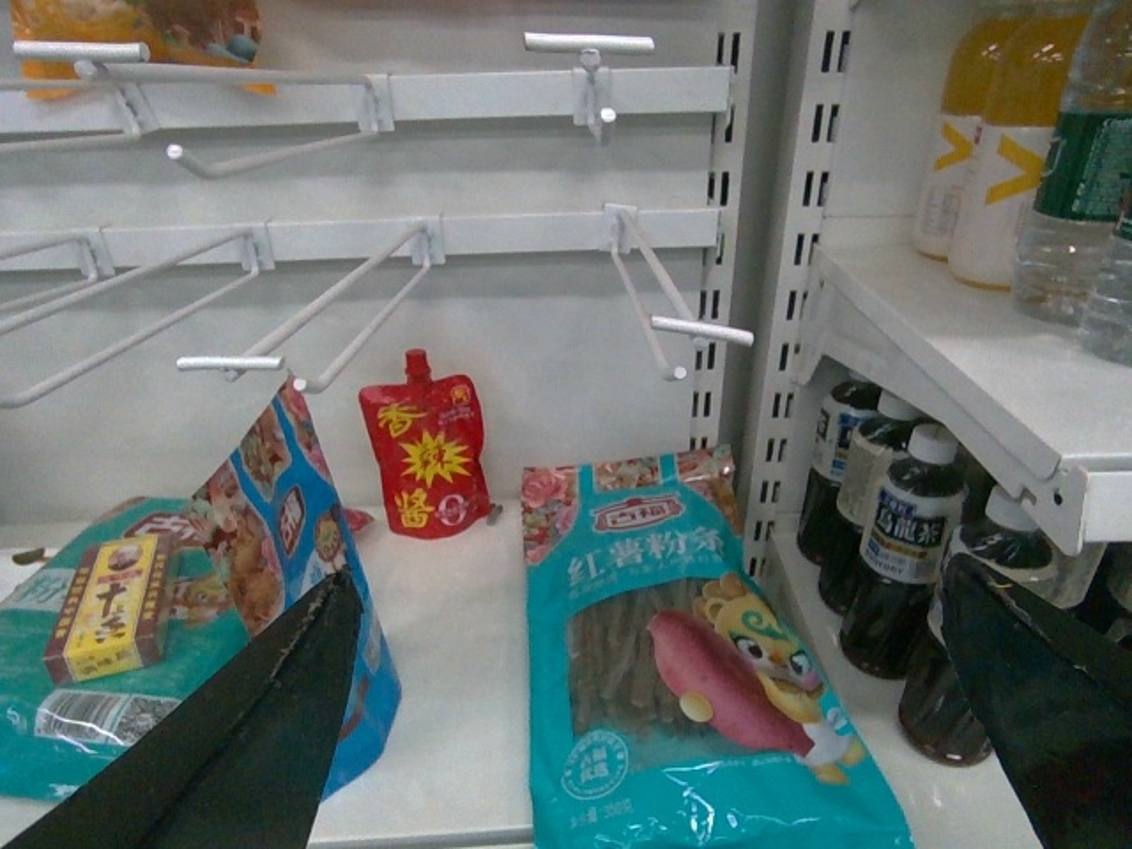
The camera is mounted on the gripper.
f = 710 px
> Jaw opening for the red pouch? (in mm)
95
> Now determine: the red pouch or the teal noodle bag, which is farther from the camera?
red pouch
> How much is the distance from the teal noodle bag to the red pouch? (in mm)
293
